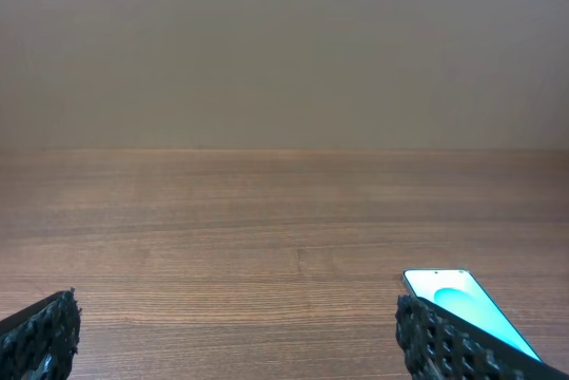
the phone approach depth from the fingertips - 184mm.
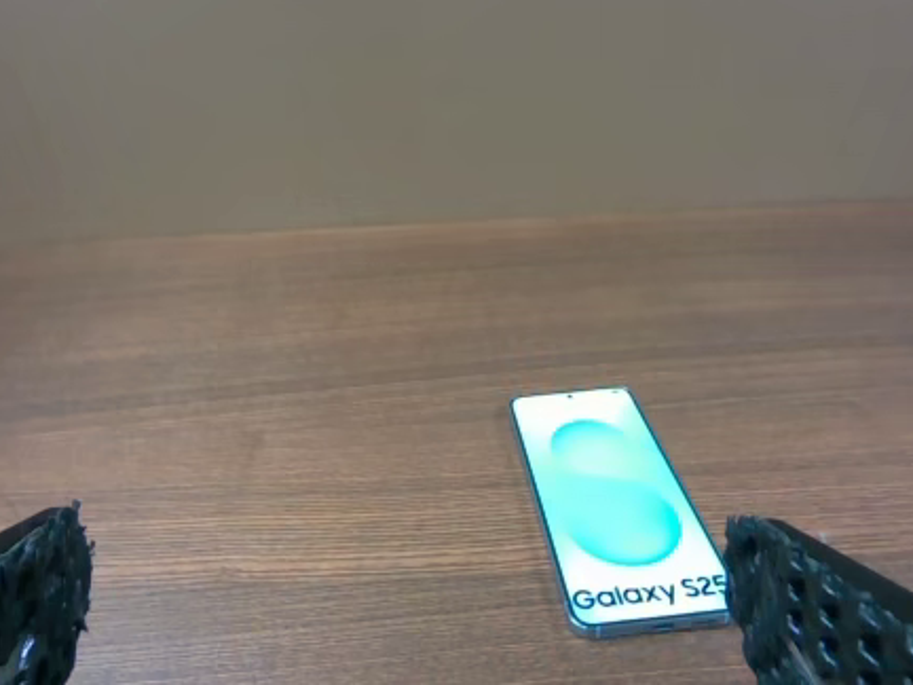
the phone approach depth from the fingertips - 153mm.
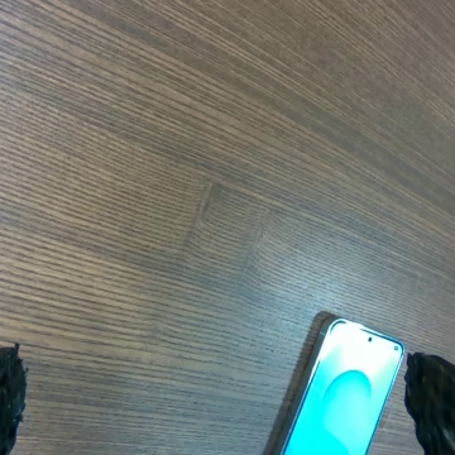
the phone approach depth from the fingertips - 115mm.
